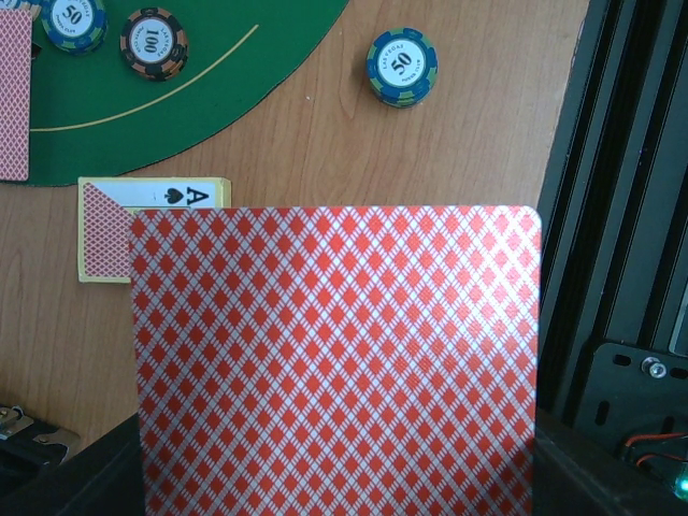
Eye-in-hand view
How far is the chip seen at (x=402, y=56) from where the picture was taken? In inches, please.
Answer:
9.4 in
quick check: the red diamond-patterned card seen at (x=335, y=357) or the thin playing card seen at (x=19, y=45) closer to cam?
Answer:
the red diamond-patterned card
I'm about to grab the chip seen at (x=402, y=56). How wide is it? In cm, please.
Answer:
4.0 cm
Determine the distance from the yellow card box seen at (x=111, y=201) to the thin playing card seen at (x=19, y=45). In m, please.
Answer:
0.114 m
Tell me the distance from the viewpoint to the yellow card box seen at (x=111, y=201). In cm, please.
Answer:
25.4 cm
